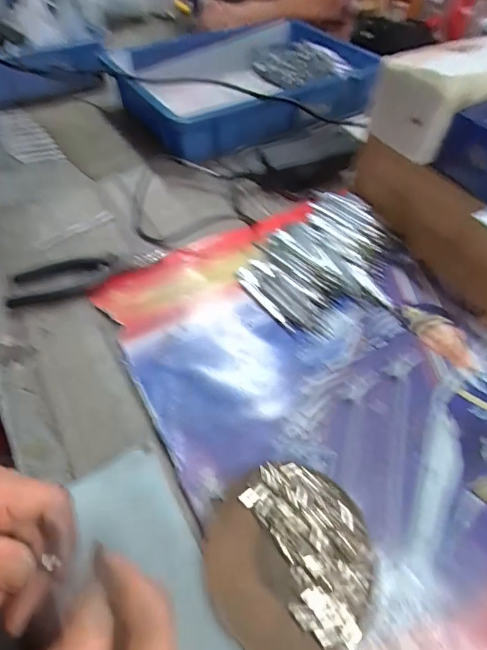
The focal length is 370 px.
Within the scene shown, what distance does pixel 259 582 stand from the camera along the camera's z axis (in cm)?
25.3

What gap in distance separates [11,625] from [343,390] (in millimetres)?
287

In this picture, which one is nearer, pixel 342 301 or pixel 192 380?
pixel 192 380

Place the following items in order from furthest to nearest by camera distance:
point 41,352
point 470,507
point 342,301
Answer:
point 342,301 → point 41,352 → point 470,507

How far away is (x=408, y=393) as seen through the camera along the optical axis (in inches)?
13.94

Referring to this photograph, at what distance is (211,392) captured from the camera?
1.126ft

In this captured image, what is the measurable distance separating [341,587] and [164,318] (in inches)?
10.83

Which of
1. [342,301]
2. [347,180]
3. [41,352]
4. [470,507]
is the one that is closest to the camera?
[470,507]

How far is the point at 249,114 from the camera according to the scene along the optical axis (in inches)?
21.00

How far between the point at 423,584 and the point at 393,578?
2.2 centimetres

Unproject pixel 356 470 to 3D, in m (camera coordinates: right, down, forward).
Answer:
(0.094, 0.121, 0.307)

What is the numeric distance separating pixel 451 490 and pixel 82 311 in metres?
0.38

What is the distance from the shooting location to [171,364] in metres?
0.36

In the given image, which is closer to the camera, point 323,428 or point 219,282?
point 323,428

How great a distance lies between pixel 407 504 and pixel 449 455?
0.205 feet

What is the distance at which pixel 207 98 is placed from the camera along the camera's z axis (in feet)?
1.93

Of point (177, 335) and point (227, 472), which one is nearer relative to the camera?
point (227, 472)

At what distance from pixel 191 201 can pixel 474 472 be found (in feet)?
1.44

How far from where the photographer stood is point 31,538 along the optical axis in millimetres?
213

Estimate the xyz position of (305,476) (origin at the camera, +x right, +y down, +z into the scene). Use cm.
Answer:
(4.8, 11.8, 28.6)

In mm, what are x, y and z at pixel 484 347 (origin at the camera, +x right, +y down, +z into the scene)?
(255, 24, 389)

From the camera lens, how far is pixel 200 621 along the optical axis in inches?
9.39

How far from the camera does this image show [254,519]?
0.27m
